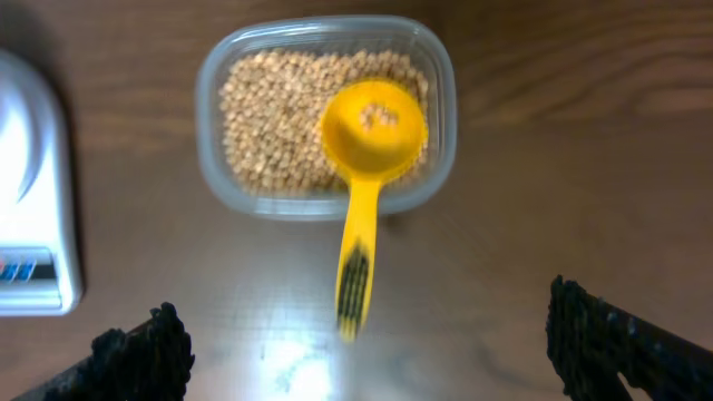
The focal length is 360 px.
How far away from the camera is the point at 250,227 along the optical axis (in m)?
0.303

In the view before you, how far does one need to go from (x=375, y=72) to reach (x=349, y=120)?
0.038 m

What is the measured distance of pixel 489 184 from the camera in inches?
11.28

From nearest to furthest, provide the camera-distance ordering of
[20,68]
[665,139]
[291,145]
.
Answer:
[291,145], [665,139], [20,68]

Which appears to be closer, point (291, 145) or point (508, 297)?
point (291, 145)

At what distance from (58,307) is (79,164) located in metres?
0.124

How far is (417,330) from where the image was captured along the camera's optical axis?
0.298 metres

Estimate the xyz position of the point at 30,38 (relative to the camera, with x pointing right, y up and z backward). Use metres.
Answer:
(-0.276, 0.137, -0.307)

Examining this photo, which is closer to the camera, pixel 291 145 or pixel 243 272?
pixel 291 145

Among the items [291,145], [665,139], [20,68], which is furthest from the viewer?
[20,68]

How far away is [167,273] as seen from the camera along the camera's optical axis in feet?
1.021

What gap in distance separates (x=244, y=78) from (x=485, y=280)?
236mm

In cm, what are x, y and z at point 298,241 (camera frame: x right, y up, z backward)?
(-4.6, -3.5, -30.1)

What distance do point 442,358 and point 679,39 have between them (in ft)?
1.003

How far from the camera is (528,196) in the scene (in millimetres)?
285

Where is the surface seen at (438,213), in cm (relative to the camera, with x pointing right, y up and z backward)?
(6.9, -1.2, -29.1)

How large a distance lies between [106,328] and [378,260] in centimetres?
25.0

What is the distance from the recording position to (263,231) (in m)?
0.302

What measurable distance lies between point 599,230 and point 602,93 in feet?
0.349

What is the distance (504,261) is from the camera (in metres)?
0.290

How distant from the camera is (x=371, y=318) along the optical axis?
300 mm

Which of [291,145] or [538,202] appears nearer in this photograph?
[291,145]

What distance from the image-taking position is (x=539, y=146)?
11.10 inches
